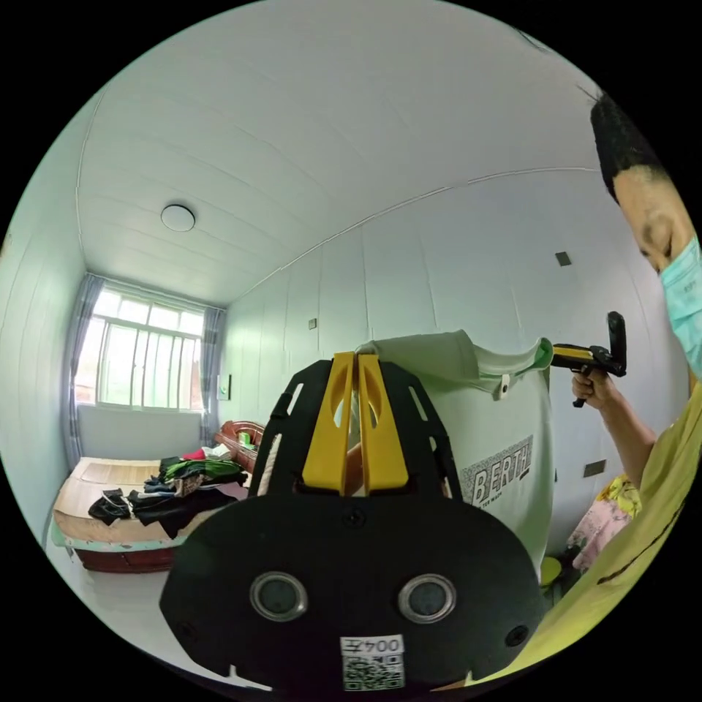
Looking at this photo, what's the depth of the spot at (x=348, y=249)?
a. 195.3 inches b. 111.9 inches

b

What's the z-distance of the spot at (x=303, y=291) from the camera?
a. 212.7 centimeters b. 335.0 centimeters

b

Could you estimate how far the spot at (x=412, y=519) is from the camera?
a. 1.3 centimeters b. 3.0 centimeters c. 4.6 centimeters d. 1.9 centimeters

c

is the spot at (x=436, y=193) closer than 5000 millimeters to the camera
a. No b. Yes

b

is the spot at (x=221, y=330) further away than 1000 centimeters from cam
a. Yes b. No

b

